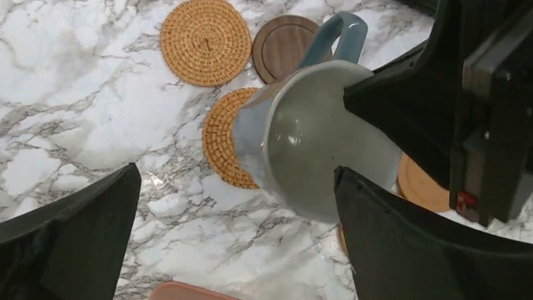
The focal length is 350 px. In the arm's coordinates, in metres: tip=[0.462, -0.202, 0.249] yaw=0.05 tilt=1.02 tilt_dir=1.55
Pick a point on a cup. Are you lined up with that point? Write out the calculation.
Cup: pixel (307, 137)
Where the gripper would land if lowered vertically: (222, 179)
Offset right in the image: about 0.049 m
Offset up in the image: about 0.025 m
Image right, in the arm's axes = (cos(yaw), sin(yaw)) = (cos(0.05), sin(0.05)) = (0.999, 0.050)
Image up, in the arm's axes = (-sin(yaw), cos(yaw)) = (-0.050, 0.999)
Move = offset right * image right + offset up * image up = 0.049 * (0.999, 0.050) + 0.025 * (-0.050, 0.999) = (0.048, 0.027) m
Goal = tip + move = (0.462, -0.202) + (0.048, 0.027) = (0.510, -0.175) m
Distance to move = sqrt(0.048^2 + 0.027^2) = 0.055 m
Lined up (within 0.02 m)? 0.055 >= 0.02, so no
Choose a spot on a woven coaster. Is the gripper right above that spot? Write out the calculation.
Woven coaster: pixel (223, 140)
Where the gripper would land if lowered vertically: (222, 179)
Offset right in the image: about 0.000 m
Offset up in the image: about 0.040 m
Image right, in the arm's axes = (cos(yaw), sin(yaw)) = (cos(0.05), sin(0.05)) = (0.999, 0.050)
Image up, in the arm's axes = (-sin(yaw), cos(yaw)) = (-0.050, 0.999)
Move = offset right * image right + offset up * image up = 0.000 * (0.999, 0.050) + 0.040 * (-0.050, 0.999) = (-0.002, 0.040) m
Goal = tip + move = (0.462, -0.202) + (-0.002, 0.040) = (0.460, -0.162) m
Distance to move = sqrt((-0.002)^2 + 0.040^2) = 0.040 m
Lined up (within 0.02 m)? 0.040 >= 0.02, so no
